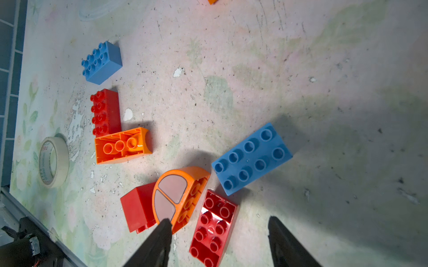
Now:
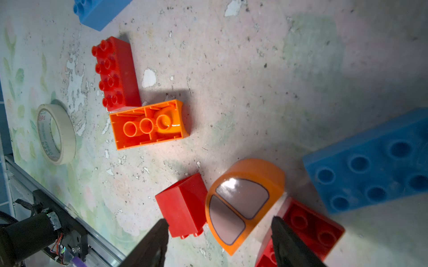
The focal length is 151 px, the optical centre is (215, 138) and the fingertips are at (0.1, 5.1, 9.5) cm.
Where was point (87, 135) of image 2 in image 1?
[79, 160]
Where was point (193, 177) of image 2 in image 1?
[151, 183]
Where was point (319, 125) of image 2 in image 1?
[226, 139]
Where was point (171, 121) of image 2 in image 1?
[137, 142]
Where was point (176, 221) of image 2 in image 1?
[133, 217]
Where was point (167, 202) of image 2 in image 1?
[128, 203]
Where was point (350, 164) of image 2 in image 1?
[229, 158]
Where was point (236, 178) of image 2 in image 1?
[169, 174]
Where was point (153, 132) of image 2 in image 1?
[124, 150]
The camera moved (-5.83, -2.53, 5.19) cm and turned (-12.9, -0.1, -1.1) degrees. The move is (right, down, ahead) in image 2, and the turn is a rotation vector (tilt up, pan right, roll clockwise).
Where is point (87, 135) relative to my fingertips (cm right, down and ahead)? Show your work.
Match in image 1: (79, 160)
Lens distortion: small, but non-square pixels can throw off triangulation
Depth ~ 22.5 cm
Right of the camera = (x - centre x) * depth / focal length = (87 - 215) * 22.5 / 151 = -19.1 cm
Down from the camera = (y - centre y) * depth / focal length = (135 - 138) * 22.5 / 151 = -0.4 cm
From the fingertips = (right, down, depth) - fingertips = (-19.1, -0.4, 22.5) - (0.1, 5.1, 9.5) = (-19.2, -5.5, 13.0) cm
Would closing now pinch that exact spot? no
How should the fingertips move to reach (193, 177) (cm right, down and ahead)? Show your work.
Match in image 1: (151, 183)
Lens distortion: small
With the camera's turn undone = (151, 183) rotated by (12.9, 0.1, 1.1) degrees = (153, 147)
Parallax in x = 153 - 193 = -40 px
Pixels from centre = 153 - 215 = -62 px
Depth = (focal length * move right - pixels from centre * move ahead) / parallax = (151 * (-5.83) - (-62) * 5.19) / (-40) = (-880.33 - (-321.78)) / (-40) = -558.55 / (-40) = 14.0 cm
Right of the camera ~ -2.1 cm
Down from the camera ~ 3.4 cm
From the fingertips = (right, down, depth) - fingertips = (-2.1, 3.4, 14.0) - (0.1, 5.1, 9.5) = (-2.2, -1.7, 4.5) cm
Would closing now pinch that exact spot? no
